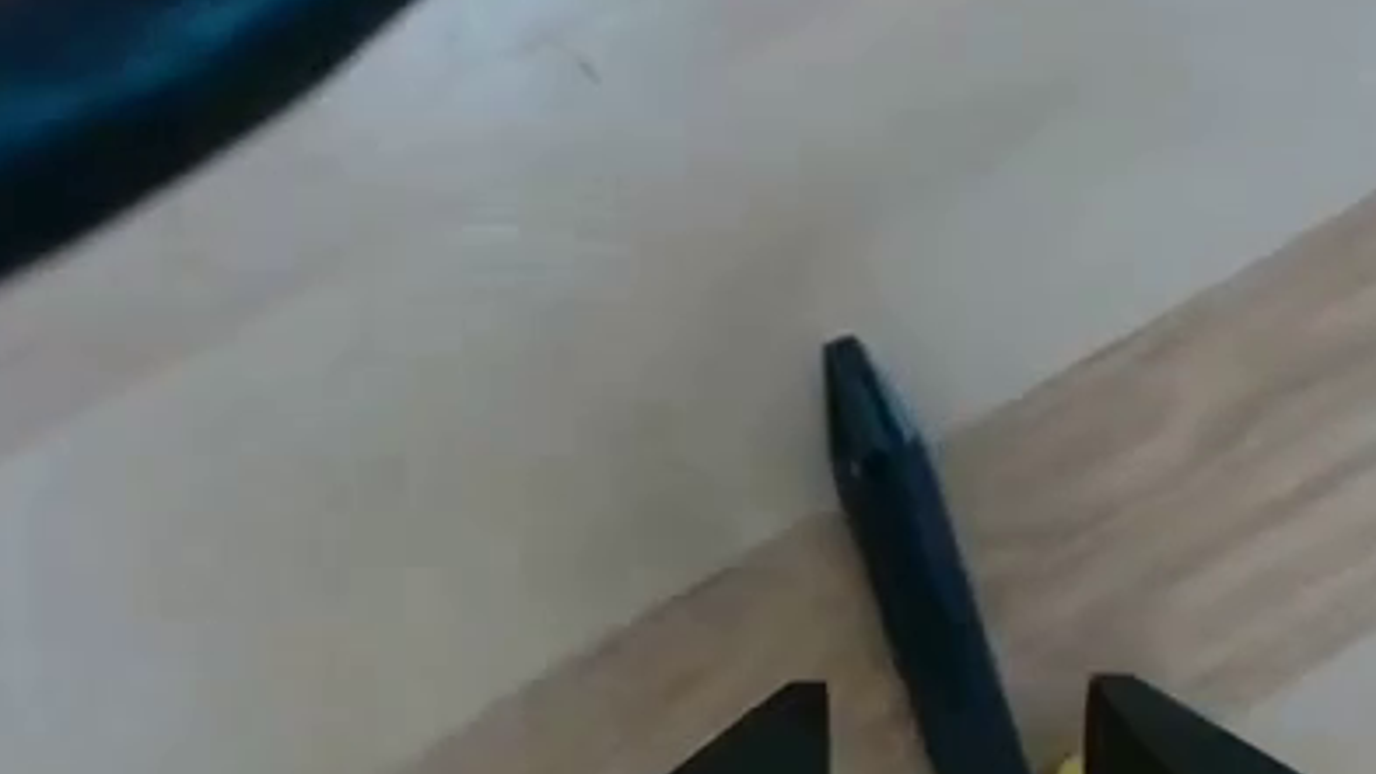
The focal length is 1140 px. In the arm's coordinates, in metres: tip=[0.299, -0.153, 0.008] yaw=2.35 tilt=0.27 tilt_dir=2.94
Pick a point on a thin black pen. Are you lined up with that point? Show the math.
Thin black pen: pixel (940, 649)
Spot straight below the gripper: (930, 692)
Offset right in the picture ≈ 0.001 m
Offset up in the picture ≈ 0.005 m
Picture right, in the arm's axes = (cos(yaw), sin(yaw)) = (cos(2.35), sin(2.35)) = (-0.703, 0.711)
Picture up, in the arm's axes = (-sin(yaw), cos(yaw)) = (-0.711, -0.703)
Move = offset right × picture right + offset up × picture up = 0.001 × (-0.703, 0.711) + 0.005 × (-0.711, -0.703) = (-0.004, -0.003) m
Target = tip + move = (0.299, -0.153) + (-0.004, -0.003) = (0.295, -0.156) m
Distance to move = √((-0.004)² + (-0.003)²) = 0.005 m
Lined up (within 0.02 m)? 0.005 < 0.02, so yes
